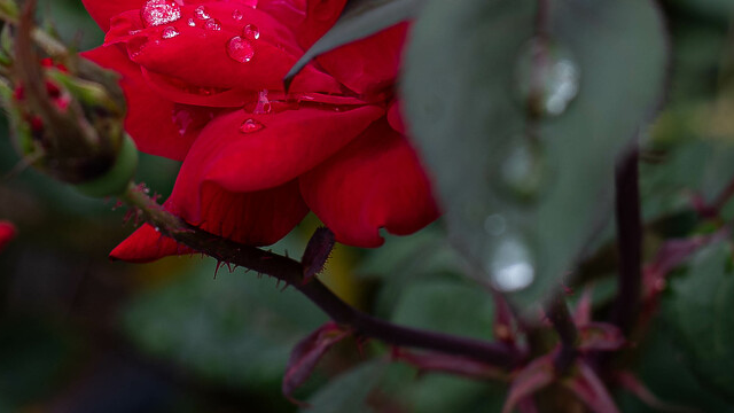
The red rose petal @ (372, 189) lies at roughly 182mm from the camera.
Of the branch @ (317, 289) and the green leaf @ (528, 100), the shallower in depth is the green leaf.
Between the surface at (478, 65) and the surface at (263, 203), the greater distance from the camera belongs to the surface at (263, 203).
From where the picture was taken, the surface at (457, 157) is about 146mm away.
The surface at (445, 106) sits 149mm from the camera.
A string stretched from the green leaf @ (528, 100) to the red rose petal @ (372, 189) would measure 36mm.
